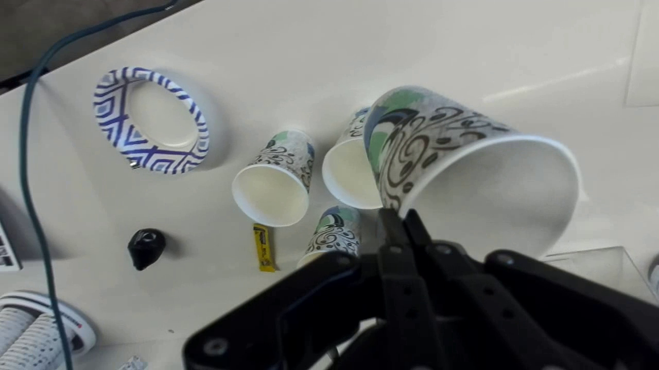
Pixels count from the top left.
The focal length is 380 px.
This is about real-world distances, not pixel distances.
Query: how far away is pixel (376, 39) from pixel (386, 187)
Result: about 28.8 centimetres
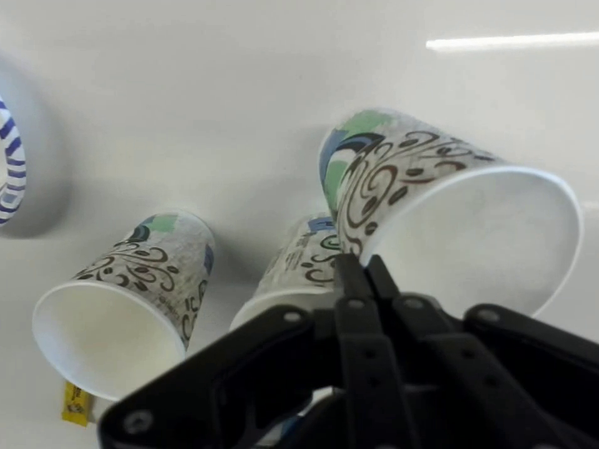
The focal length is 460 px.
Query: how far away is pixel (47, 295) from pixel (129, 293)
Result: about 5.1 centimetres
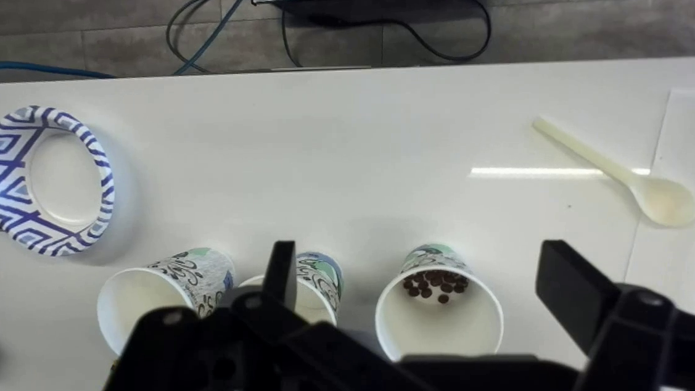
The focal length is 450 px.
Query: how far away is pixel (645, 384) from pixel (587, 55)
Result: about 123.5 centimetres
